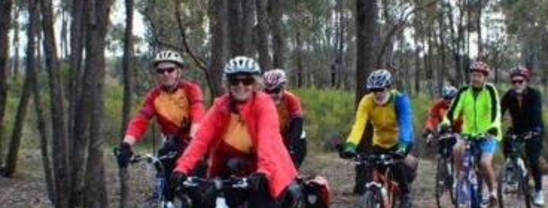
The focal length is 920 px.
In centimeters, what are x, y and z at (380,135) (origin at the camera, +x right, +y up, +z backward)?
(108, -32, -935)

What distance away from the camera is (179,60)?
8218 millimetres

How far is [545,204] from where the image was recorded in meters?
12.9

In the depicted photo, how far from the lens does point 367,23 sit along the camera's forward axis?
15597mm

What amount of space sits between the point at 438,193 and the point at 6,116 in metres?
17.5

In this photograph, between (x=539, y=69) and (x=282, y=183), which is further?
(x=539, y=69)

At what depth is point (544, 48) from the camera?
41.3 metres

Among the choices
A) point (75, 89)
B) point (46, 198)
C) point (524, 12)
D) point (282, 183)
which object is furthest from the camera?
point (524, 12)

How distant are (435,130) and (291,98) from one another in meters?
3.42

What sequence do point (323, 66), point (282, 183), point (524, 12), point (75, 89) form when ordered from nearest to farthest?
point (282, 183), point (75, 89), point (524, 12), point (323, 66)

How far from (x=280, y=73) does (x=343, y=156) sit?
1.07 metres

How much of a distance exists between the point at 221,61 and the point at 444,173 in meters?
3.67

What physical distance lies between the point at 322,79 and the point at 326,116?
35236mm

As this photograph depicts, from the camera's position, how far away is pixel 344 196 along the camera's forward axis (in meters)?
16.4

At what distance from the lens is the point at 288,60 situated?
176 ft

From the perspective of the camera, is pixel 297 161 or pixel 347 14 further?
pixel 347 14

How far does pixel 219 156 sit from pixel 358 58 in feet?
32.2

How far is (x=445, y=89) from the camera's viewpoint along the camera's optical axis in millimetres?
12975

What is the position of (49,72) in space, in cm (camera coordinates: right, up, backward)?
(-251, 36, -1036)

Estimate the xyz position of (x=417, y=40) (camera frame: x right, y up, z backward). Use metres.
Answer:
(8.78, 3.86, -56.39)

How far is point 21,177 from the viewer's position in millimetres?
19156

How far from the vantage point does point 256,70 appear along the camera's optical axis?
6.06 metres

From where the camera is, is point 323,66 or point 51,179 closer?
point 51,179
